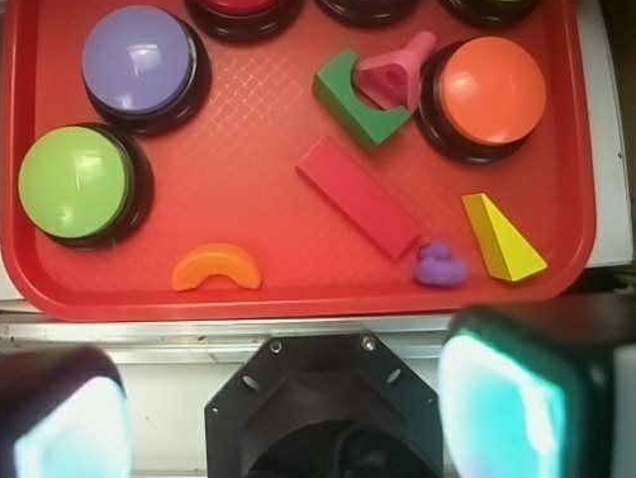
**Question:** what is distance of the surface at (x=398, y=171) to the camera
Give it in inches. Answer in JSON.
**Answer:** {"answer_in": 11.7}

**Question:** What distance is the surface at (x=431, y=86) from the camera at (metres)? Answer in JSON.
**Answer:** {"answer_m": 0.273}

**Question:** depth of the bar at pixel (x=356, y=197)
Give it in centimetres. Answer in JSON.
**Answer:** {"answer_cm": 28.2}

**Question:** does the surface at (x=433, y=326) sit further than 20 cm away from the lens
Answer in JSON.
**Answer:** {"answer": true}

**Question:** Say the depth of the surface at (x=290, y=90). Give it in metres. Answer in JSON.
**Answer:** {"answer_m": 0.291}

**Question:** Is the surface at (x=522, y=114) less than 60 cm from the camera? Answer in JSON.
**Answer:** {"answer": true}

